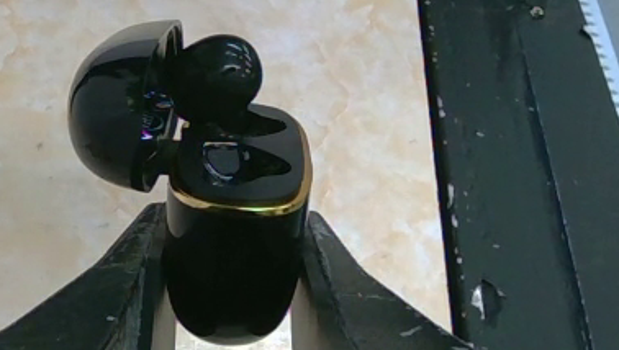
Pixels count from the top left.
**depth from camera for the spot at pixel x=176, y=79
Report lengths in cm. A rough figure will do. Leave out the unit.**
12

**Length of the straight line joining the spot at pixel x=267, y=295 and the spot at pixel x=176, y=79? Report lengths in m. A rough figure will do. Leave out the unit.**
0.04

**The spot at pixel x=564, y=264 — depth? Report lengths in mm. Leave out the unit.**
393

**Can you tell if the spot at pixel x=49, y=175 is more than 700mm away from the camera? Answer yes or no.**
no

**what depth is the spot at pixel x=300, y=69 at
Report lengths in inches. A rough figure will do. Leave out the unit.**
17

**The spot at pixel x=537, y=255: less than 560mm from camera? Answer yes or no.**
yes

